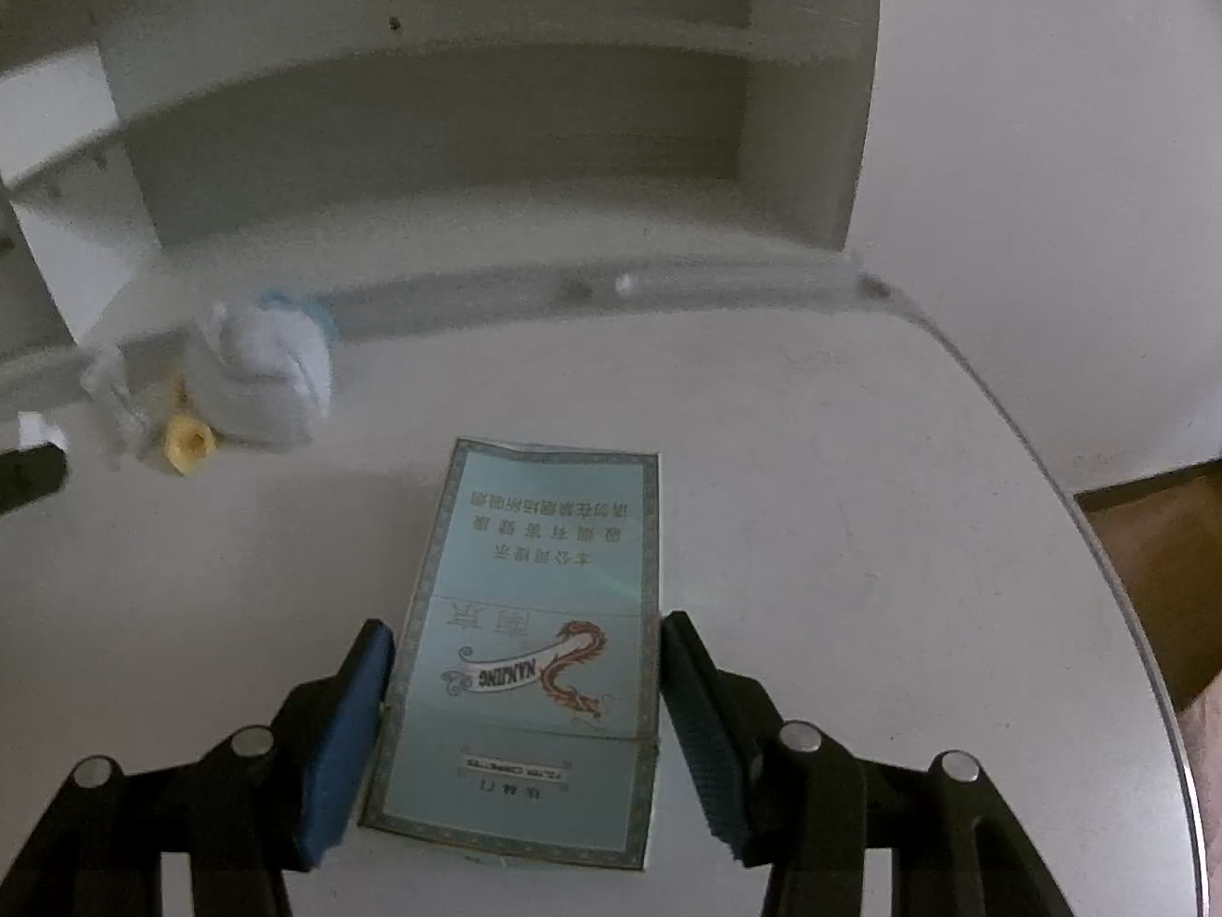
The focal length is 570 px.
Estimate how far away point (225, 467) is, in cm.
20.9
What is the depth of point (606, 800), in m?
0.094
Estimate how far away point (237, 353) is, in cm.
18.8
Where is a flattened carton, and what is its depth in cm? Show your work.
Pixel: (527, 652)
Edge pixels: (402, 639), (658, 663)
Apparent size = sqrt((658 - 402)**2 + (663 - 639)**2) = 257 px
True size ~ 5.4 cm
Distance from the camera = focal length * true size / apparent size = 570 * 5.4 / 257 = 12.0 cm
